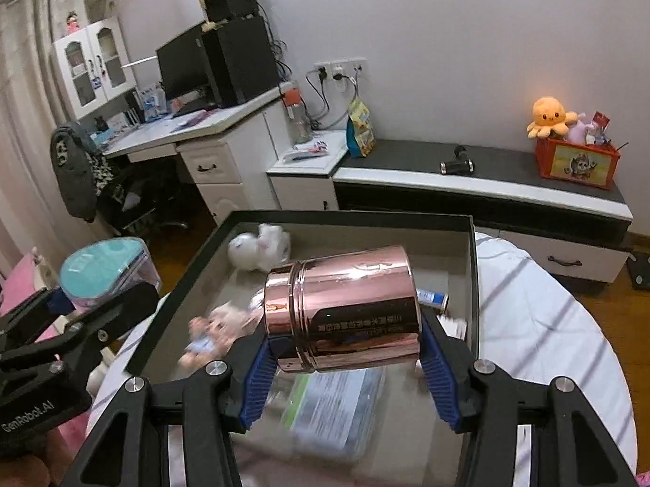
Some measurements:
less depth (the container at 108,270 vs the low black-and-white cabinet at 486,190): container
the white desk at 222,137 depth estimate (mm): 932
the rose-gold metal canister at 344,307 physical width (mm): 50
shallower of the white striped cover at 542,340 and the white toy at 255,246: white striped cover
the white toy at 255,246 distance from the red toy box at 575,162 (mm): 1079
